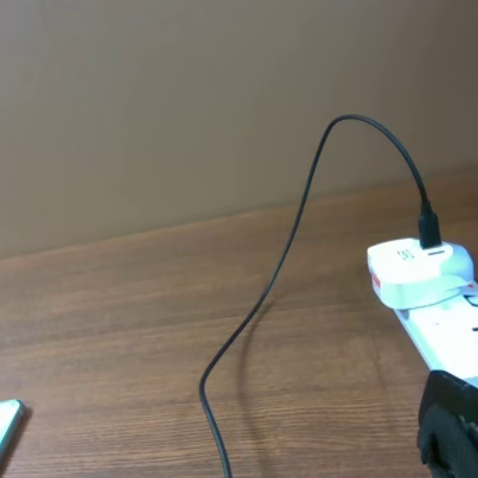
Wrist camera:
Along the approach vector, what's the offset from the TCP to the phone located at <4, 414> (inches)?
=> Around 7.8 inches.
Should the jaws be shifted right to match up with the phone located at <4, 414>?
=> No.
